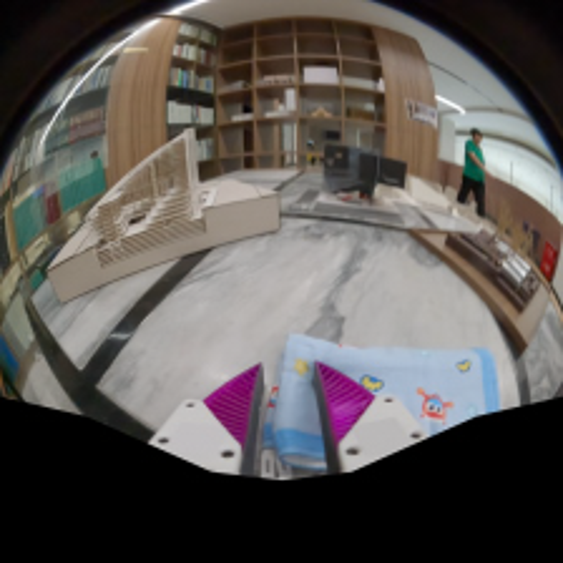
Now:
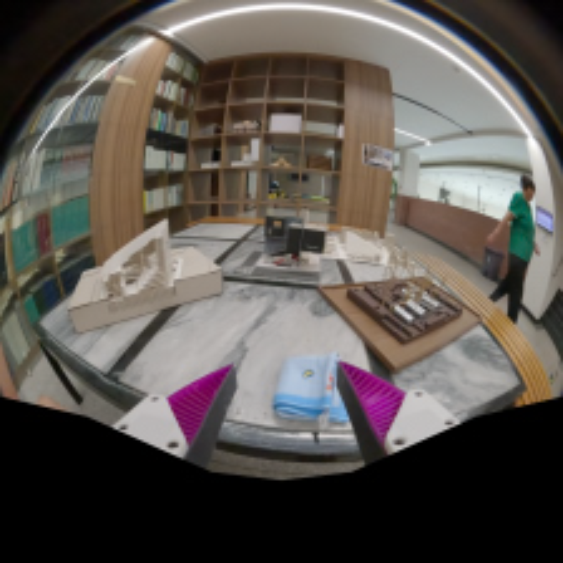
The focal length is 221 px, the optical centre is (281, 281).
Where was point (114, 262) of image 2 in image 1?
[112, 194]
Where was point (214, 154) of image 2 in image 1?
[245, 108]
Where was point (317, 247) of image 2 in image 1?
[397, 181]
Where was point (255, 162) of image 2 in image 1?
[291, 111]
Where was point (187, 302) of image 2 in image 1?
[224, 244]
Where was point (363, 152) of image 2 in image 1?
[406, 106]
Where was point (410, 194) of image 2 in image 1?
[449, 160]
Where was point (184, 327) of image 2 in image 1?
[220, 281]
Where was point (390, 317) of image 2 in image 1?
[505, 276]
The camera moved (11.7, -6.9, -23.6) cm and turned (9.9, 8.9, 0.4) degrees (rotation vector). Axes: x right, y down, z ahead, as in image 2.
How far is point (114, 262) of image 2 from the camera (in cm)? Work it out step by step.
Same point in image 1: (112, 194)
Lens distortion: too large to triangulate
Estimated depth ≈ 52.4 cm
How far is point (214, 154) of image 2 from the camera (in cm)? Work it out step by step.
Same point in image 1: (245, 108)
Lens distortion: too large to triangulate
Estimated depth ≈ 341.3 cm
